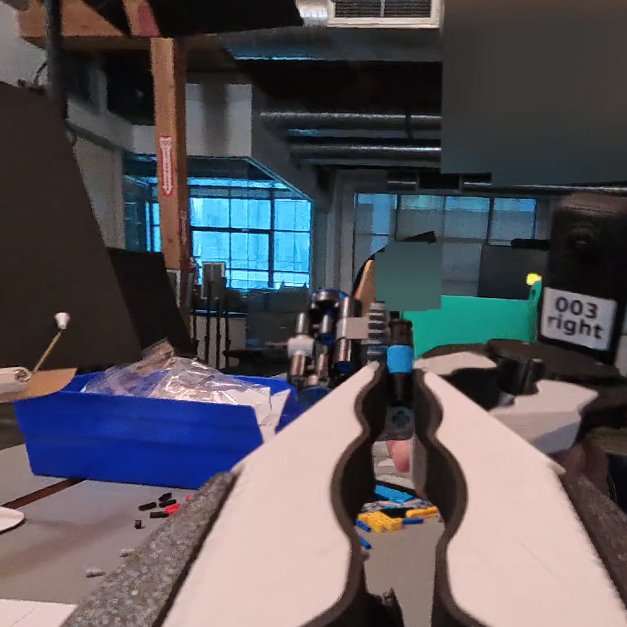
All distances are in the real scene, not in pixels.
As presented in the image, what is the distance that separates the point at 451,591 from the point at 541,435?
124 millimetres

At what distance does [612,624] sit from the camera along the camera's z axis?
5.5 cm

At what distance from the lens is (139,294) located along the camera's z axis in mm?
1727

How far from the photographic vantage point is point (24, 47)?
206.69 inches

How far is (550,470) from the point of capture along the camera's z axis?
0.280 ft

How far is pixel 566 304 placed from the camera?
0.890 feet

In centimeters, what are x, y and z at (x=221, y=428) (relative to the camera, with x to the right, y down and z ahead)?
(-9.2, 12.6, 55.5)

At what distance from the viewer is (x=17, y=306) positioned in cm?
51.7

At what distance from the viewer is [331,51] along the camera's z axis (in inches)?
155.19

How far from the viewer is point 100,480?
0.609 m

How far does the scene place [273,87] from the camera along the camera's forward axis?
220.68 inches

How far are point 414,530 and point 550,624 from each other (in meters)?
0.436

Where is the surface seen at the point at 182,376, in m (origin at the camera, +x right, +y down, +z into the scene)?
(-0.160, 0.090, 0.693)

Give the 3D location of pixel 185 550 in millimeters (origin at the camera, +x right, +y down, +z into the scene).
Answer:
(-19, 37, 78)
